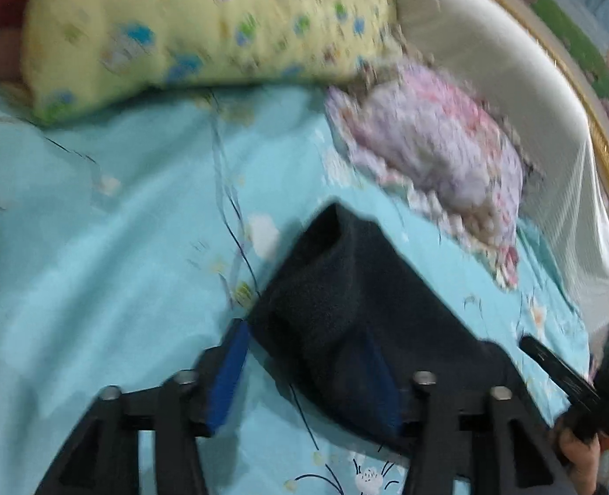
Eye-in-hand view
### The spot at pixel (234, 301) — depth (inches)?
around 5.8 inches

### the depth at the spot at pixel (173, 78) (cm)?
around 15.6 centimeters

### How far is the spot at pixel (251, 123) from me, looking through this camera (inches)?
around 8.7 inches

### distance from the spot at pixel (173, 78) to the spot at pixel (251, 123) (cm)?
around 8.4 centimeters

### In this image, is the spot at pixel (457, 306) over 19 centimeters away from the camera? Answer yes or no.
yes

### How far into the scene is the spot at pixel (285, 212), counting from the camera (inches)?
around 7.9 inches

